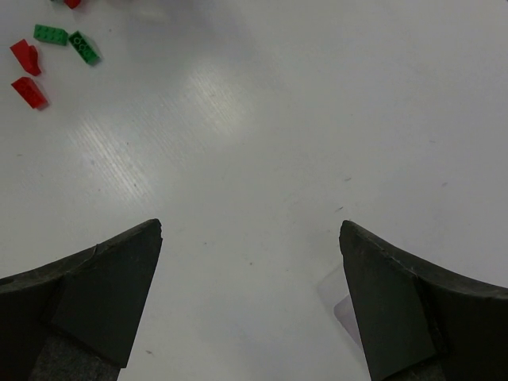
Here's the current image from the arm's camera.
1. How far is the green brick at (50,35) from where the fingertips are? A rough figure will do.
366 millimeters
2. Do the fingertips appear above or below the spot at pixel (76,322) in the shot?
above
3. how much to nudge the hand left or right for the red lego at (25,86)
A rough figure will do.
259 millimeters to the left
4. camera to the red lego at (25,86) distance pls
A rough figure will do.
345 millimeters
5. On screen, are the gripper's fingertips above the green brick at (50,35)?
no
